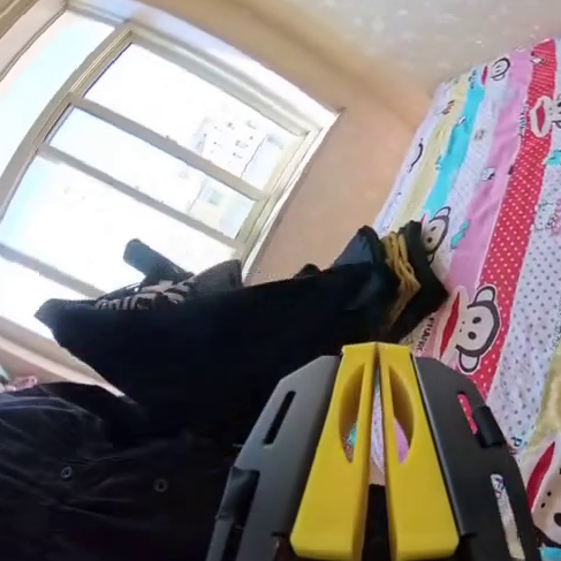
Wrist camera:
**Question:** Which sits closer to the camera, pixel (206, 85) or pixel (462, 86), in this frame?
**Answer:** pixel (462, 86)

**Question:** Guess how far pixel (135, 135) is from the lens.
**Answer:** 1.54m

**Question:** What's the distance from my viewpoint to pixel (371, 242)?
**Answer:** 0.85m

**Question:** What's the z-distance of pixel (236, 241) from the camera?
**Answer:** 1.65m

